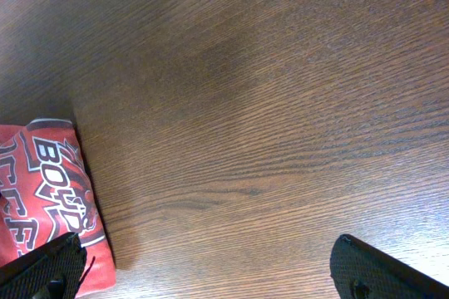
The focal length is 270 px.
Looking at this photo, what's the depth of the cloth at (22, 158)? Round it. About 11 inches
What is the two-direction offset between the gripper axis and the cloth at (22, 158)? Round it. Left by 8 inches / down by 2 inches
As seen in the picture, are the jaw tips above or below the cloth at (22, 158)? Below
